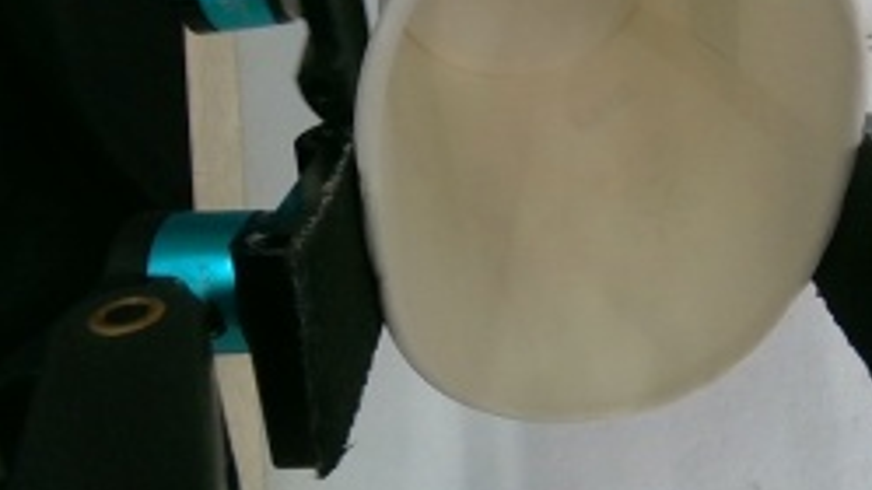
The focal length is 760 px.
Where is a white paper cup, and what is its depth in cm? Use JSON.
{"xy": [611, 92], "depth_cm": 13.6}
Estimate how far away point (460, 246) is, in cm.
10.6
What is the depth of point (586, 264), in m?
0.113
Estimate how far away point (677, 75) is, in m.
0.124
